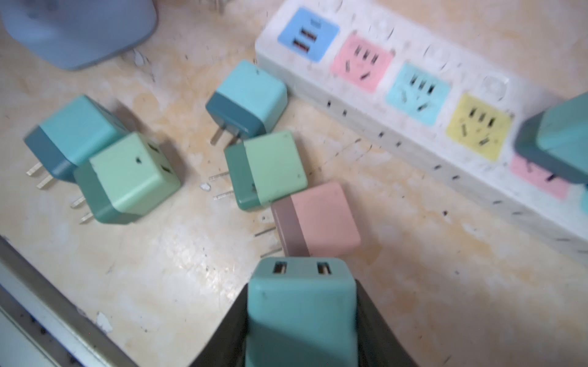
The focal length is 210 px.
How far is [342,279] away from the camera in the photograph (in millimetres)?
73

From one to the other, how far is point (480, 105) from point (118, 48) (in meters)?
0.280

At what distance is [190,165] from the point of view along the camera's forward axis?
6.23 inches

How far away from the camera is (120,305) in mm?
137

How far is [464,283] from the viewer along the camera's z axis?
14.1 cm

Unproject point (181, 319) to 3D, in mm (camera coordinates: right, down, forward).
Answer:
(-76, 86, 136)

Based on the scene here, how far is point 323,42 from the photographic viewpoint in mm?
145

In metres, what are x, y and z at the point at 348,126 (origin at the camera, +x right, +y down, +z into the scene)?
(0.041, -0.039, 0.160)

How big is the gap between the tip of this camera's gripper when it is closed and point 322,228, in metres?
0.039

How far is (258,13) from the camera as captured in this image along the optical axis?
7.44 inches

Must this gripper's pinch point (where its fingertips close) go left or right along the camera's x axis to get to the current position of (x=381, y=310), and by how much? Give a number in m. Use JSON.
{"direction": "right", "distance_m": 0.056}

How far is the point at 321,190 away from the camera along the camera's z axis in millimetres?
127

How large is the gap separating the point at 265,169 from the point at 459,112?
131 millimetres

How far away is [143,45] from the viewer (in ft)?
0.595

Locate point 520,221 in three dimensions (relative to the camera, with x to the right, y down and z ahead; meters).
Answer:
(0.153, 0.026, 0.140)

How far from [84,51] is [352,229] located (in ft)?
0.788

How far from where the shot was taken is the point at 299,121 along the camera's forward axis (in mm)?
166

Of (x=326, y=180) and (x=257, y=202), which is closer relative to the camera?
(x=257, y=202)

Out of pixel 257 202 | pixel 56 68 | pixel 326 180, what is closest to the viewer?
pixel 257 202

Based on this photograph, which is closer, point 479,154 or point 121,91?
point 479,154

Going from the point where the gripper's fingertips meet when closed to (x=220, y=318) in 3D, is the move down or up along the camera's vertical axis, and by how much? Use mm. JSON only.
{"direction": "down", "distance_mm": 35}

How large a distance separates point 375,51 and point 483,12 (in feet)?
0.459

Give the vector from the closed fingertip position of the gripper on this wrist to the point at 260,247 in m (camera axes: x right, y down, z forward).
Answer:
(-0.026, -0.006, 0.050)

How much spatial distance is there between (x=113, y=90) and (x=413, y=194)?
255 millimetres

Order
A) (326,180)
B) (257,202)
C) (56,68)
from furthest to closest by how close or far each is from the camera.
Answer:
(56,68)
(326,180)
(257,202)

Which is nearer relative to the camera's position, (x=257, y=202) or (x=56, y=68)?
(x=257, y=202)

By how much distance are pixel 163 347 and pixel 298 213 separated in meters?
0.120
